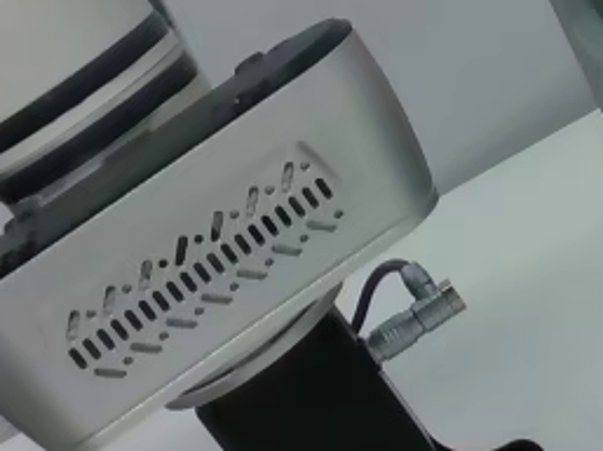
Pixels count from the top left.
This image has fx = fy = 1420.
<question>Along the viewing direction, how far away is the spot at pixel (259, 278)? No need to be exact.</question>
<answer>roughly 13 inches</answer>
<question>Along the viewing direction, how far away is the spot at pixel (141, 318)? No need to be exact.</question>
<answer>roughly 13 inches</answer>
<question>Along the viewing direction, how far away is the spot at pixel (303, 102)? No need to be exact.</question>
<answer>roughly 13 inches</answer>
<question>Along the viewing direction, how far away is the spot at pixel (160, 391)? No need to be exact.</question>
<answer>roughly 13 inches</answer>
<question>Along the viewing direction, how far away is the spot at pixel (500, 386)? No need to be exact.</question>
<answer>roughly 24 inches</answer>
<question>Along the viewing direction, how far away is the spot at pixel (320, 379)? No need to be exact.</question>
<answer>roughly 14 inches</answer>
